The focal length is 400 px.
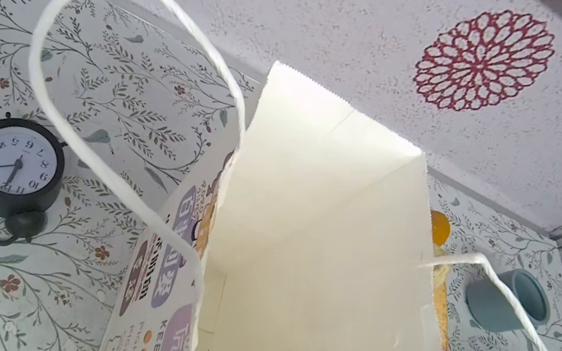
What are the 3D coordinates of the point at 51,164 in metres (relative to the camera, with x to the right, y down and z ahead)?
(-0.228, -0.010, 0.362)

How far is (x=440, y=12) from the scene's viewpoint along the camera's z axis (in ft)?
1.99

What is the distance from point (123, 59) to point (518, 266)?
0.75m

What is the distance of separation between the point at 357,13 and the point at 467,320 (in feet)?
1.51

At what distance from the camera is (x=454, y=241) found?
2.416ft

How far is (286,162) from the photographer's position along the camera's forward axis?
0.28 metres

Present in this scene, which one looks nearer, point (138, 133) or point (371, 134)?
point (371, 134)

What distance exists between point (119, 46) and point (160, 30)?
3.08 inches

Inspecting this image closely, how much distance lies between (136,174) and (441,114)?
53.1cm

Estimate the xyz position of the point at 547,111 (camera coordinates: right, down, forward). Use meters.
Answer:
(0.406, -0.090, 0.730)

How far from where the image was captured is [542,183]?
0.86 m

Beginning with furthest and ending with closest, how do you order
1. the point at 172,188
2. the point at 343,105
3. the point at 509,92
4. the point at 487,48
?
1. the point at 509,92
2. the point at 487,48
3. the point at 172,188
4. the point at 343,105

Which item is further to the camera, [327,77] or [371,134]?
[327,77]

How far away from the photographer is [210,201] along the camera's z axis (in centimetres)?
19.9

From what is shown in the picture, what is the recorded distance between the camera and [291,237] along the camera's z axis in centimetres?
36.2

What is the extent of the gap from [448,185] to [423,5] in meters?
0.33

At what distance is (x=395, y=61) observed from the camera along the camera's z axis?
0.67 m

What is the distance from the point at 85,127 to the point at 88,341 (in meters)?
0.23

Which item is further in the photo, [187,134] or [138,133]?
[187,134]

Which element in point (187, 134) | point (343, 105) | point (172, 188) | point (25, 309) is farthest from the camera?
point (187, 134)

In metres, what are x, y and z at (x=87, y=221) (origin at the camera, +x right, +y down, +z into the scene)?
(-0.207, 0.046, 0.394)

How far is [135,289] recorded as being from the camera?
321 mm

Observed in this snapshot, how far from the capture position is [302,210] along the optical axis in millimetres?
329
